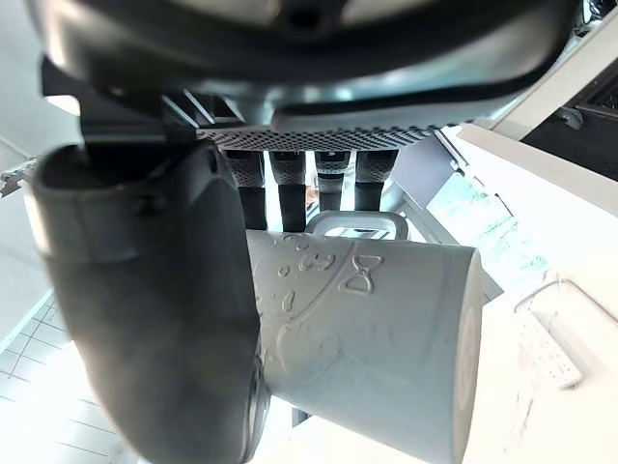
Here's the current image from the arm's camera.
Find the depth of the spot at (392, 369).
About 2.7 inches
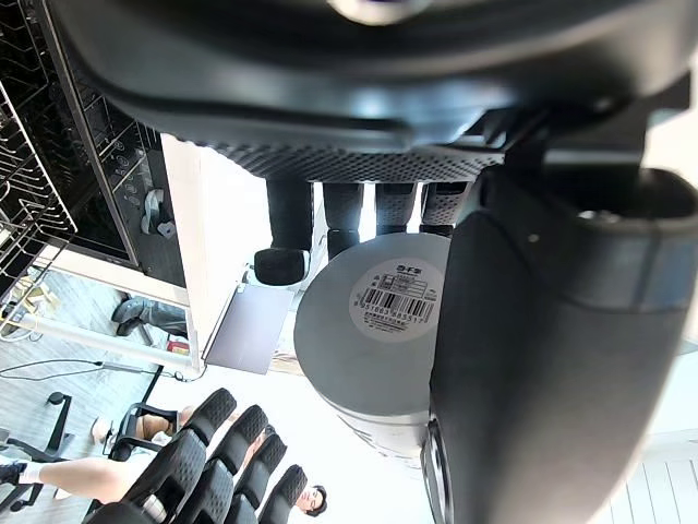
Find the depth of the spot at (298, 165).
About 3.4 inches
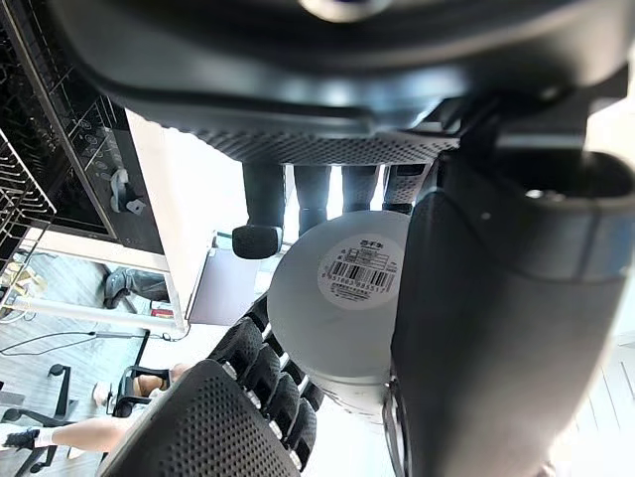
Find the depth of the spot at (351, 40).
About 1.6 inches
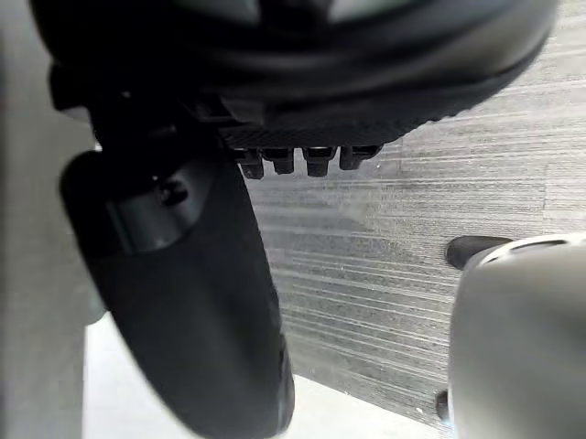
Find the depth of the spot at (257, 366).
About 2.5 inches
